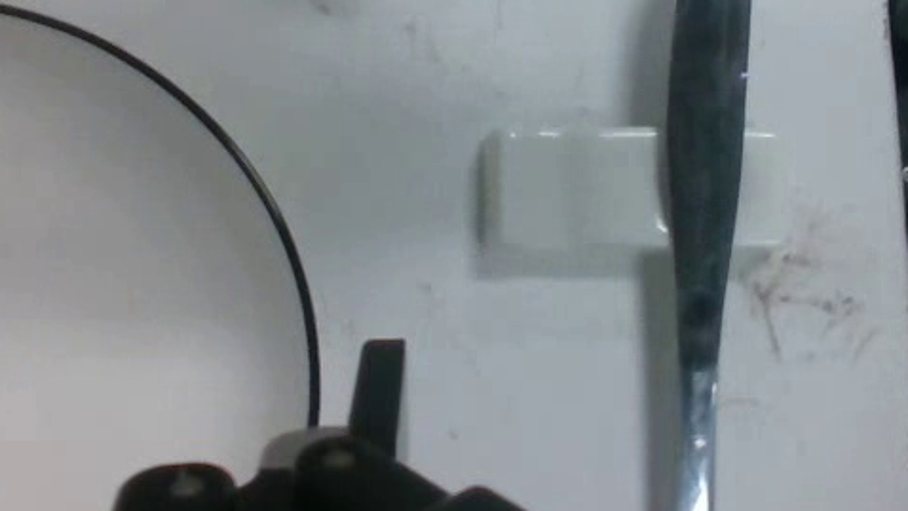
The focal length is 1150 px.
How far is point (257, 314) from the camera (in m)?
0.275
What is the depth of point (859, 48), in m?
0.296
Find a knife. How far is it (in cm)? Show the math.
Position in the image: (709, 132)
Opposite edges: (665, 208), (737, 212)
Size in the image = sqrt((737 - 665)^2 + (212 - 208)^2) = 72 px
True size ≈ 1.7 cm
Distance = focal length * true size / size in the image = 1150 * 1.7 / 72 = 27.2 cm
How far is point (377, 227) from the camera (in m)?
0.282
